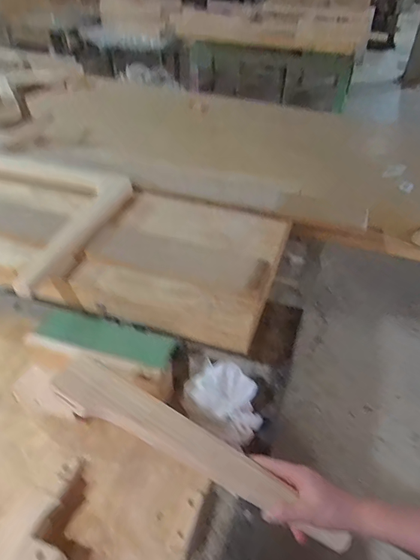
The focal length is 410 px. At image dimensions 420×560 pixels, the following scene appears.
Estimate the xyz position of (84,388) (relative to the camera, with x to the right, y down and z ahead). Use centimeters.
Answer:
(-16.2, 14.0, 52.3)

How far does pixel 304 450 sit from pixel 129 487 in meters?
0.93

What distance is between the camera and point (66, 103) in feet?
5.79

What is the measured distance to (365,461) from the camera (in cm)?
145.5

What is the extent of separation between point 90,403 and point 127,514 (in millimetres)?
220

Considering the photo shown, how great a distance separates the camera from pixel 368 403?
165.0cm

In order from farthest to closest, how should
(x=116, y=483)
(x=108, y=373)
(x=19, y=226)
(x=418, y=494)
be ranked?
(x=418, y=494) > (x=19, y=226) > (x=116, y=483) > (x=108, y=373)

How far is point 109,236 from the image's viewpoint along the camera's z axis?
2.840 feet

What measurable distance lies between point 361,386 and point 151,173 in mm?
1225

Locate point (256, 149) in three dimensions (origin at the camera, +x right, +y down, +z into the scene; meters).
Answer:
(0.197, -0.553, 1.731)

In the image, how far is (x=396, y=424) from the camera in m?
1.53

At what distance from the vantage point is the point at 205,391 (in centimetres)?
71.2

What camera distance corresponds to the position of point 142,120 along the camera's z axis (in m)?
1.92

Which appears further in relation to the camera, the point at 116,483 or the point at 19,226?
the point at 19,226

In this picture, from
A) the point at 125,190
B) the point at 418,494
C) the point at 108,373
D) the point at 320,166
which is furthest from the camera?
the point at 320,166

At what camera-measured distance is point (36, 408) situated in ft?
2.36

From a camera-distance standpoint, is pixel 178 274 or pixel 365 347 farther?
pixel 365 347

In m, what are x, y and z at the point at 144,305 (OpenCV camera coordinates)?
(-0.120, 0.046, 0.747)

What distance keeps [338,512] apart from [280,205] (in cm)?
76.4

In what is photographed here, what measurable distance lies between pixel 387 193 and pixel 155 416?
1.50 meters

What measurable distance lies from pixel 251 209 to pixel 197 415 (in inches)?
19.14

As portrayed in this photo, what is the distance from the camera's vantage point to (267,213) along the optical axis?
95.5 centimetres

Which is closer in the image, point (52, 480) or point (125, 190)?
point (52, 480)
